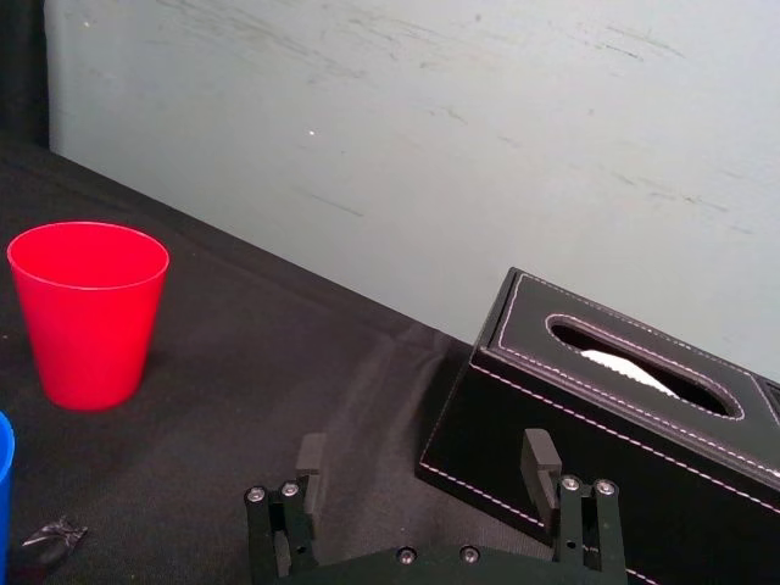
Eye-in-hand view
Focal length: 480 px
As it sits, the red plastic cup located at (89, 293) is 8 centimetres tall.
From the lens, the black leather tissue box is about 22 centimetres away.
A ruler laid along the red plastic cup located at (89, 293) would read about 10 centimetres.
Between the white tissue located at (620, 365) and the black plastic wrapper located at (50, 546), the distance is 29 centimetres.
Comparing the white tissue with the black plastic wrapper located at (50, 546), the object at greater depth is the white tissue.
